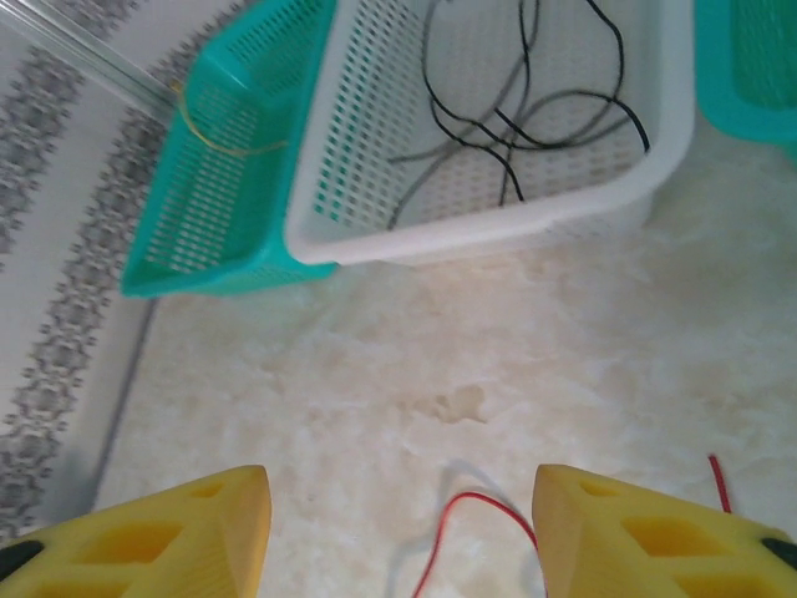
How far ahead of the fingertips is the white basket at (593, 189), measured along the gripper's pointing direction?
15 cm.

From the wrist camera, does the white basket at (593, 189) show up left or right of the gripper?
Right.

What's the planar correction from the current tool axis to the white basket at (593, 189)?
Right 9 cm, up 2 cm.

